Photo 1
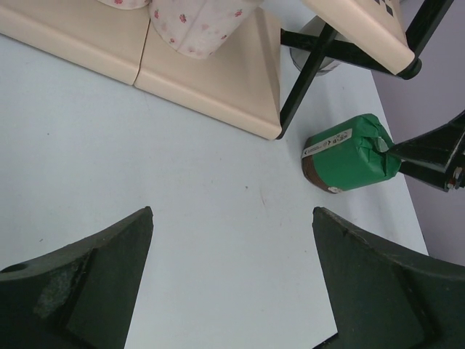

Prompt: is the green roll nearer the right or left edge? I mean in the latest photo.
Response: right

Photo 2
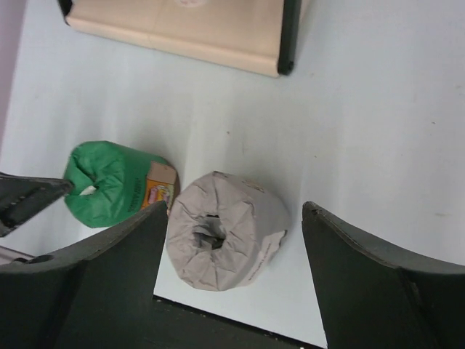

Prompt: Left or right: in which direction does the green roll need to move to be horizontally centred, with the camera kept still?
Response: right

